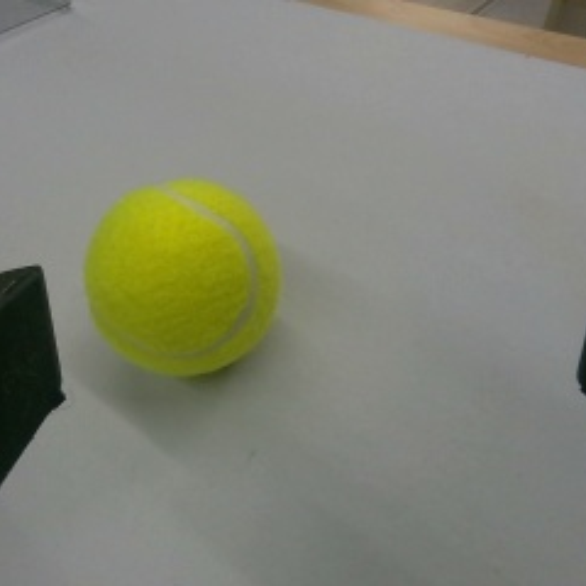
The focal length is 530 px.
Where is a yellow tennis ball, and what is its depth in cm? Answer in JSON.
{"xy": [181, 274], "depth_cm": 15.4}
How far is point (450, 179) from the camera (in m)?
0.268
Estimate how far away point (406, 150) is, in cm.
28.8
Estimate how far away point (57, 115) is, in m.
0.331
